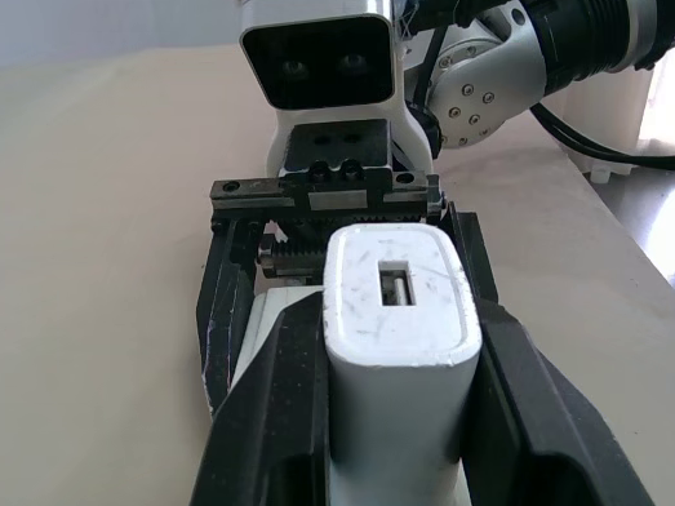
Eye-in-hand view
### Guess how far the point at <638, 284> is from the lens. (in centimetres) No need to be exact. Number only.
21

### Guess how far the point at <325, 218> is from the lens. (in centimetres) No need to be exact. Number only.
17

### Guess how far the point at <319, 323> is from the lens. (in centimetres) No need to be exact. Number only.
8

